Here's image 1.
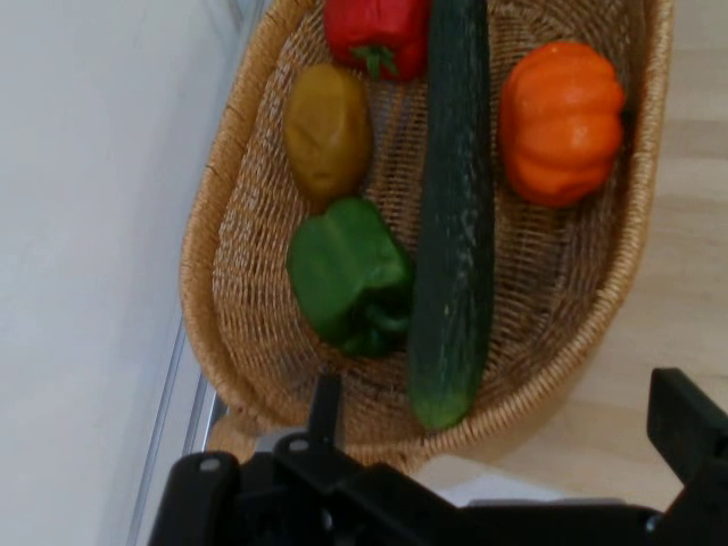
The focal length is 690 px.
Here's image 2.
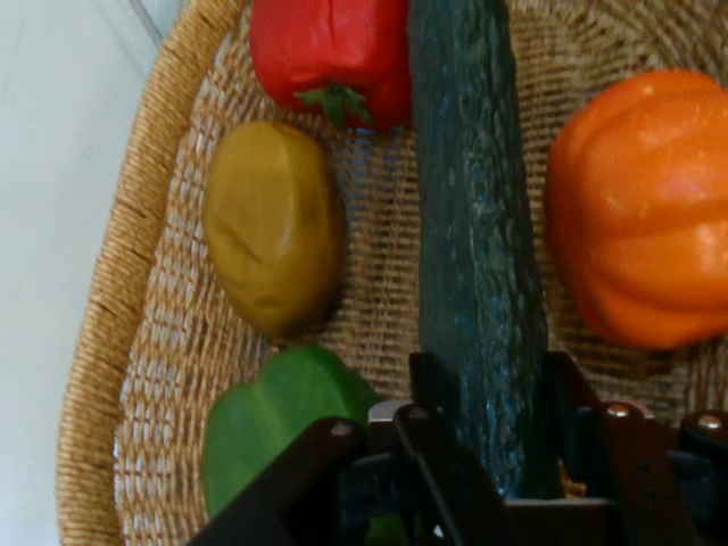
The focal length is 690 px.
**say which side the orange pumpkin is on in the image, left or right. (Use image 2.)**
right

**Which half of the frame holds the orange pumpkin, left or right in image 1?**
right

